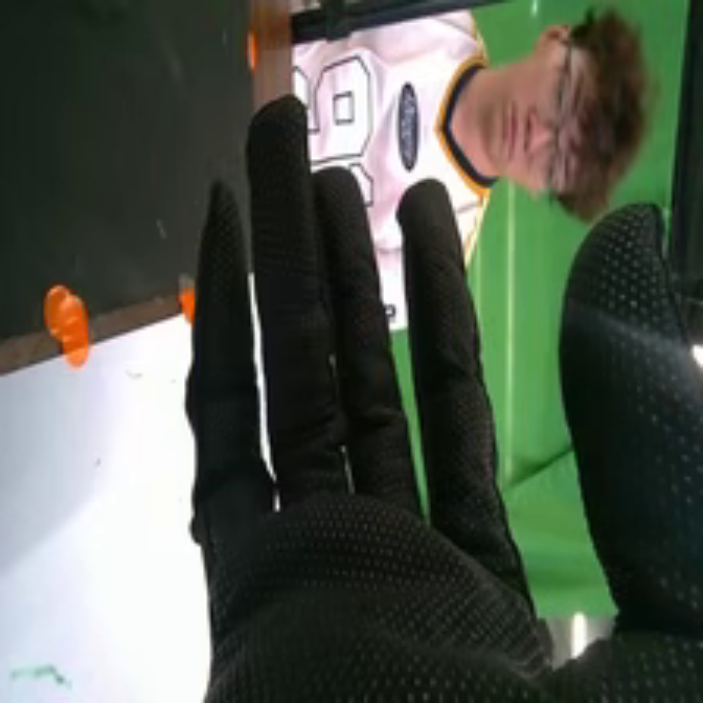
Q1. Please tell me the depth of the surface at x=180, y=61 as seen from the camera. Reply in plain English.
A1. The camera is separated from the surface at x=180, y=61 by 22.6 centimetres.

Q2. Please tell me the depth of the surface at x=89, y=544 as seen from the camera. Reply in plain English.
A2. The camera is separated from the surface at x=89, y=544 by 15.8 centimetres.

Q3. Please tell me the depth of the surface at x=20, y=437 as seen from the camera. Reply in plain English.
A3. The camera is separated from the surface at x=20, y=437 by 13.2 centimetres.

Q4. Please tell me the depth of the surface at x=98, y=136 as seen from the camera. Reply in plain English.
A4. The camera is separated from the surface at x=98, y=136 by 16.6 centimetres.

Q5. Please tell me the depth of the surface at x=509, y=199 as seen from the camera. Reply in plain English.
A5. The camera is separated from the surface at x=509, y=199 by 123.1 centimetres.

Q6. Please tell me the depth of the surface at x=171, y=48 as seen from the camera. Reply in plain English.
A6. The camera is separated from the surface at x=171, y=48 by 21.8 centimetres.

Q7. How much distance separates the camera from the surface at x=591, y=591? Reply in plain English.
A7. The estimated depth of the surface at x=591, y=591 from the camera is 126.0 centimetres.

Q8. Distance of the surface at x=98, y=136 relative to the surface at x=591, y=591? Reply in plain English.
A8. From the surface at x=591, y=591 to the surface at x=98, y=136 it is 156.1 centimetres.

